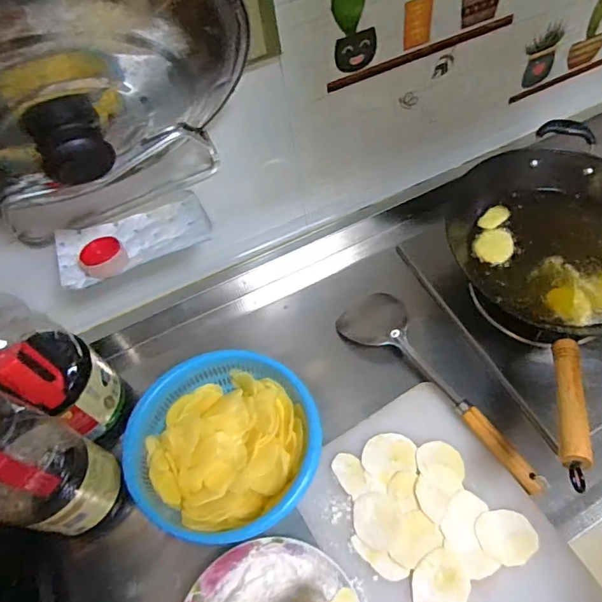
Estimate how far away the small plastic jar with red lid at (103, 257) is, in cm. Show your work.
Opposite edges: (78, 257), (128, 257)
True size: about 5.2 cm
Size in the image = 128 - 78 = 50 px
Focal length: about 500 px
Distance = focal length * true size / size in the image = 500 * 5.2 / 50 = 52.0 cm
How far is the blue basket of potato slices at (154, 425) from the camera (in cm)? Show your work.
Opposite edges: (120, 445), (322, 444)
True size: about 24.1 cm
Size in the image = sqrt((322 - 120)^2 + (445 - 444)^2) = 202 px
Distance = focal length * true size / size in the image = 500 * 24.1 / 202 = 59.7 cm
